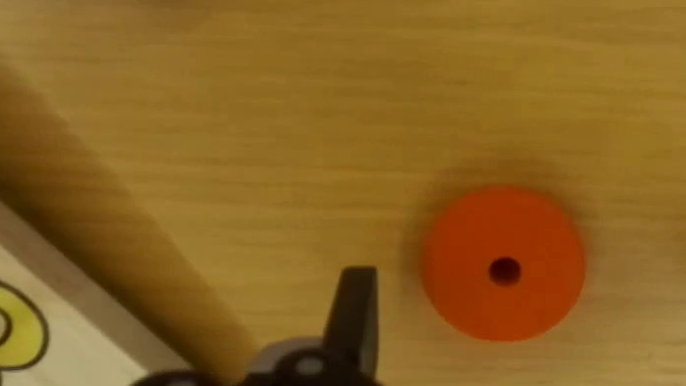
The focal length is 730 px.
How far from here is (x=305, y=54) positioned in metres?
0.16

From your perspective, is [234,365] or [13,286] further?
[234,365]

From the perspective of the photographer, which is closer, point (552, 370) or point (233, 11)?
point (233, 11)

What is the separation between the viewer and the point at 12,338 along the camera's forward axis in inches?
6.52

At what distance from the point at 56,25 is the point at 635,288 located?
0.472 feet

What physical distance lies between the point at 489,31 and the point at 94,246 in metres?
0.10

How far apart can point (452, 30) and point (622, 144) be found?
46 millimetres

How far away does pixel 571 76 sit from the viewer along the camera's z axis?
0.505 ft

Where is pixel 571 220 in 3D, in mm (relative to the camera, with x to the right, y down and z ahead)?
(53, 7, 165)

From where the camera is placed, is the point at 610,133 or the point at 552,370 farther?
the point at 552,370

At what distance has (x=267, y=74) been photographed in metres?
0.16

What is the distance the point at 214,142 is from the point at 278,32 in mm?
29

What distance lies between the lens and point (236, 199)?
17.3cm

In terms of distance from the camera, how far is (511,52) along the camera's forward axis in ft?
0.50

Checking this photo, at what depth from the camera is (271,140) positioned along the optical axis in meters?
0.17

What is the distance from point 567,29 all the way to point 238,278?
3.78 inches

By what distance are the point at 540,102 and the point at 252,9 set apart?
0.07 metres

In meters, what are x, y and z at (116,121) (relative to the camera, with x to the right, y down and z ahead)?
(-0.050, -0.016, 0.170)

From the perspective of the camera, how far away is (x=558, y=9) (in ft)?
0.49

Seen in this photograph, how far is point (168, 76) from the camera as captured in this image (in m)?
0.17

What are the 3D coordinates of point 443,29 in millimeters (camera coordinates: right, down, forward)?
(22, -35, 154)
